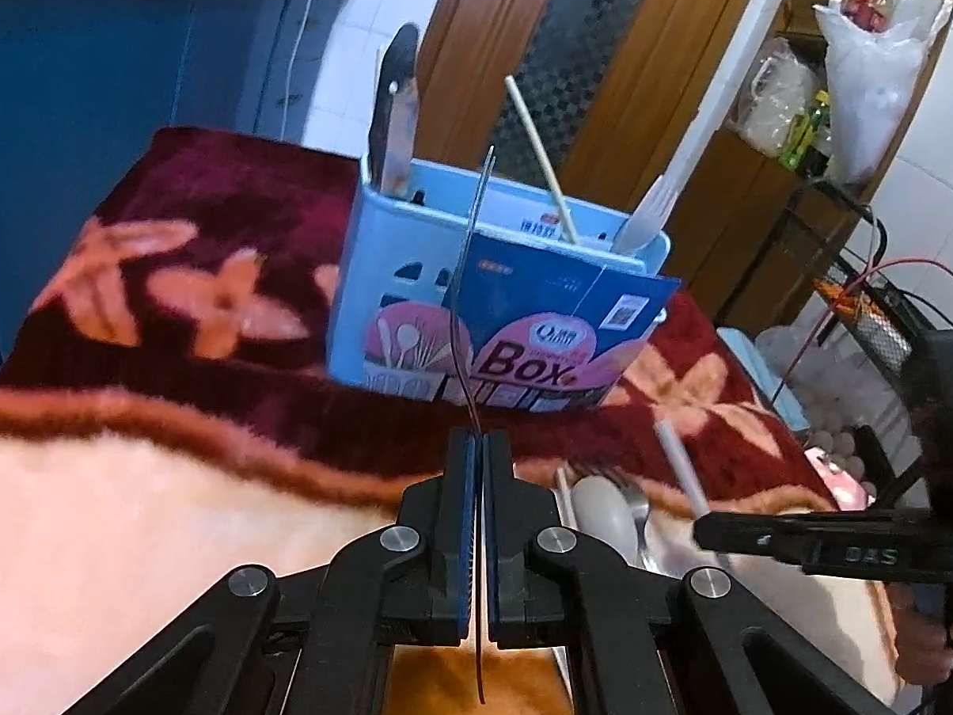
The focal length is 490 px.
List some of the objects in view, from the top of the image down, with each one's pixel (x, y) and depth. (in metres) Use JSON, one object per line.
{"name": "white plastic bag", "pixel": [777, 86], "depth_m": 1.050}
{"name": "green bottle", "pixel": [804, 128], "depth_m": 0.966}
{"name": "blue plastic basket", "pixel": [394, 250], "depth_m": 0.210}
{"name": "white plastic bag", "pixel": [837, 389], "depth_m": 0.568}
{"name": "metal fork", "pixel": [635, 496], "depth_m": 0.235}

